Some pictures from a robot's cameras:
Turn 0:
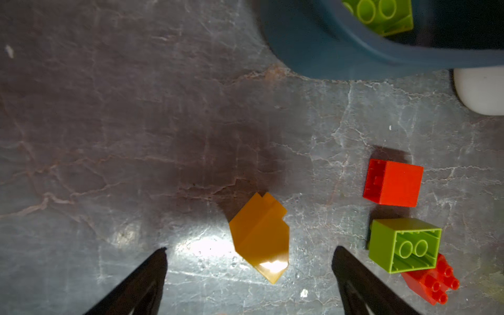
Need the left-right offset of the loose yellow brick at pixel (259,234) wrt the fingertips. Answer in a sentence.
For the fingers to line up with the loose yellow brick at pixel (259,234), the hand should shift 6 millimetres right.
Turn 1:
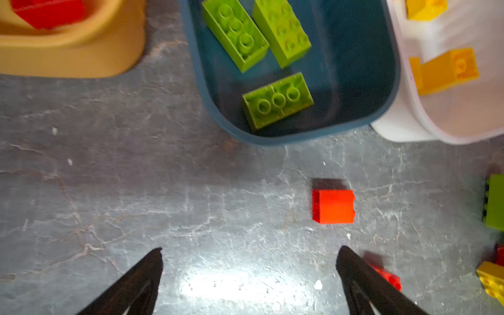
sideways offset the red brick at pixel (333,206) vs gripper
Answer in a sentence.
The left/right gap between the gripper fingers and the red brick at pixel (333,206) measures 87 millimetres right.
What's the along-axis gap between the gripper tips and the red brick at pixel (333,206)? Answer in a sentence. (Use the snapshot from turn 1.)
Ignoring sideways offset, the red brick at pixel (333,206) is ahead of the fingertips along the tool axis by 78 millimetres.
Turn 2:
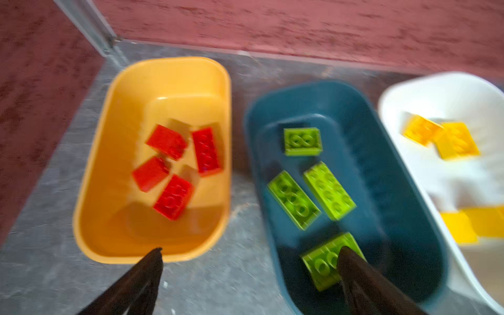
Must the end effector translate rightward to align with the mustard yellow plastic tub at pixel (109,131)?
No.
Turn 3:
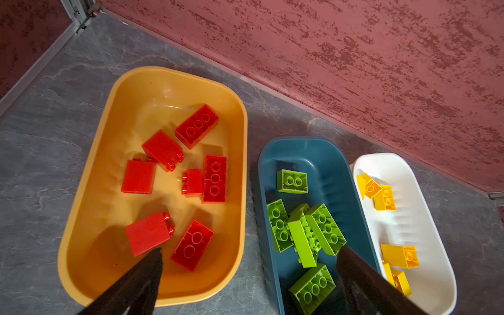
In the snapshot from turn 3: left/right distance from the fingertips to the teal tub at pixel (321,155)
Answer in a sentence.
Measured sideways from the fingers, the position of the teal tub at pixel (321,155) is 132 millimetres right.
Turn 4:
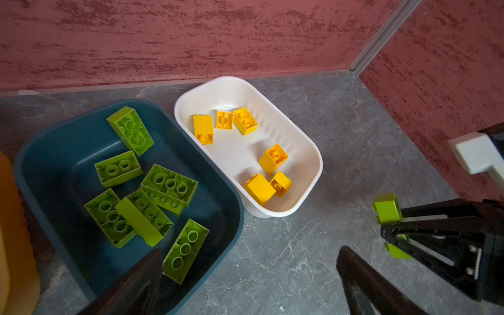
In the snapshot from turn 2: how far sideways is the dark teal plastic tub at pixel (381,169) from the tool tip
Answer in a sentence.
The sideways correction needed to align the end effector with the dark teal plastic tub at pixel (381,169) is 164 millimetres right.
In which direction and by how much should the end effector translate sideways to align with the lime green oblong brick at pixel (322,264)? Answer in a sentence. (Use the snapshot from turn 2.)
The side offset from the fingertips to the lime green oblong brick at pixel (322,264) works out to 84 millimetres right.
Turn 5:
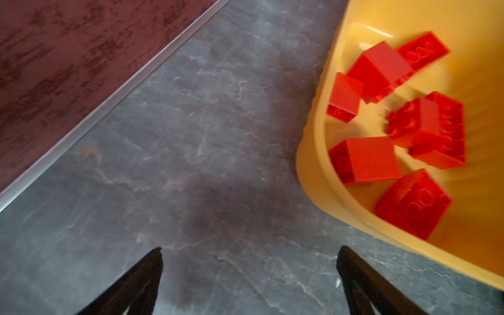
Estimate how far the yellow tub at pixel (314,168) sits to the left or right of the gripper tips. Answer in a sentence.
The side-to-side move that centers the gripper on the yellow tub at pixel (314,168) is 39 millimetres right.
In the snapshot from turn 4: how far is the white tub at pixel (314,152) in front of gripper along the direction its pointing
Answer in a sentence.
The white tub at pixel (314,152) lies ahead of the gripper tips, along the gripper axis, by 222 millimetres.
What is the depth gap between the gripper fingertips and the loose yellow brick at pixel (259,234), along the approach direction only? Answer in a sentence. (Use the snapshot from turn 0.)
Measured along the approach axis, the fingertips are short of the loose yellow brick at pixel (259,234) by 7 millimetres.
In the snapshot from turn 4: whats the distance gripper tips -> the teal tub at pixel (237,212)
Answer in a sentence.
Measured from the fingertips, the teal tub at pixel (237,212) is 142 millimetres away.
